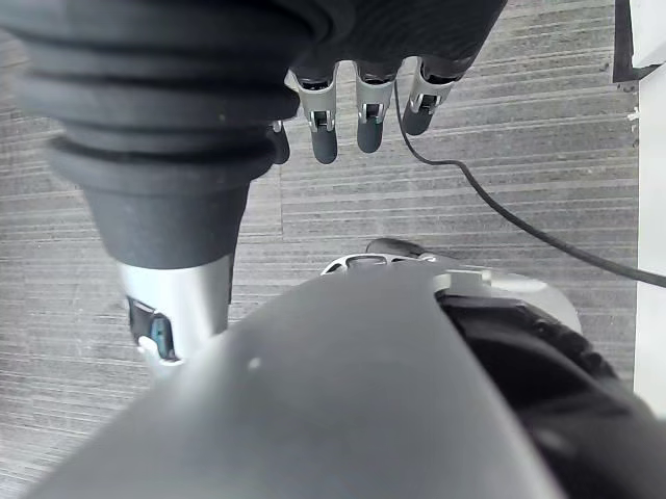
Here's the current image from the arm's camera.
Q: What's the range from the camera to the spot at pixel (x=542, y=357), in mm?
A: 64
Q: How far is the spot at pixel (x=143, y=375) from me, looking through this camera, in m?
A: 0.779
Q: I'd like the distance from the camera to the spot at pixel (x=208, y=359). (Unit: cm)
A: 6.3
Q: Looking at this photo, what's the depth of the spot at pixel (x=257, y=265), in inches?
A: 27.5
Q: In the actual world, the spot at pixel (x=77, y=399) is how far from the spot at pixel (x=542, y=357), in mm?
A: 1107
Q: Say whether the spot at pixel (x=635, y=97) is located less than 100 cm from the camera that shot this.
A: Yep.
